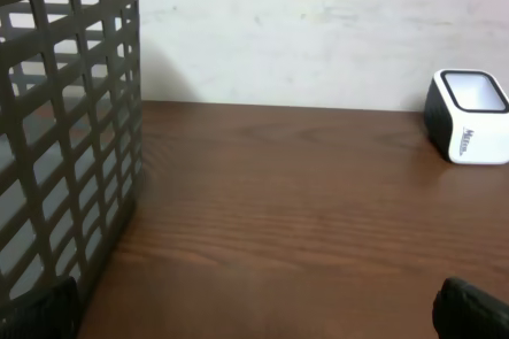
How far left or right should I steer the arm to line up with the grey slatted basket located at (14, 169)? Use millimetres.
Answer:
left 106 millimetres
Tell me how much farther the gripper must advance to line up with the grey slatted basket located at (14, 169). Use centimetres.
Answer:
7.6 centimetres
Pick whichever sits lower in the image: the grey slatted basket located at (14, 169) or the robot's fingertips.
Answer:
the robot's fingertips
